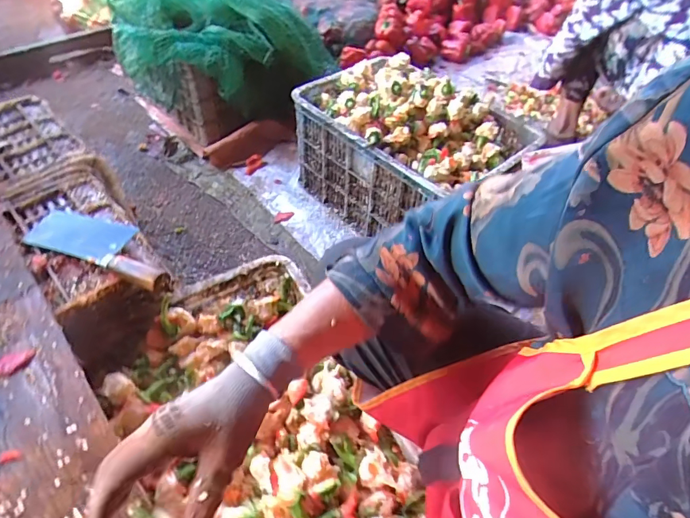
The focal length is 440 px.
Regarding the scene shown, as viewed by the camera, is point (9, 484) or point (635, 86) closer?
point (9, 484)

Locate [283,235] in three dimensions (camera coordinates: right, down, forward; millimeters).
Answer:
(-159, -60, 1138)

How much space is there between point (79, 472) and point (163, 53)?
3.606ft

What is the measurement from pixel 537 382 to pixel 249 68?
1.183 meters

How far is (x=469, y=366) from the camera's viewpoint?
0.456 m

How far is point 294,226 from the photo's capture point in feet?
3.791

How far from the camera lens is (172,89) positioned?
1301mm

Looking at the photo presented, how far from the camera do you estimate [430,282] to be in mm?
389

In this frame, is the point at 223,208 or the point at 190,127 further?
the point at 190,127

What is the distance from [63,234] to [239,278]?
25.8 cm

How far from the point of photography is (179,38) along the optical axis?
3.823ft

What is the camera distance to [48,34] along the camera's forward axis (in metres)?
1.863

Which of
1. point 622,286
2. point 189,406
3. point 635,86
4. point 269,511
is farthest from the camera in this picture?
point 635,86

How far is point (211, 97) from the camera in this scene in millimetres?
1309

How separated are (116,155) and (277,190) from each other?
20.01 inches

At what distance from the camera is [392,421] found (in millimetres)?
483

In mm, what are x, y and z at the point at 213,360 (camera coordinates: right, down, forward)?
(-188, 146, 631)

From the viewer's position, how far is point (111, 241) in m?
0.631

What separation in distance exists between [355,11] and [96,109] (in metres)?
1.014

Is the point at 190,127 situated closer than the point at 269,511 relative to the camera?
No

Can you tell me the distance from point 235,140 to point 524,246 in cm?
114.1

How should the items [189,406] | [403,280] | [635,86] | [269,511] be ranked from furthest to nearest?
1. [635,86]
2. [269,511]
3. [403,280]
4. [189,406]

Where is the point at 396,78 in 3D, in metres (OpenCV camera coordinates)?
(0.119, -0.417, 1.021)
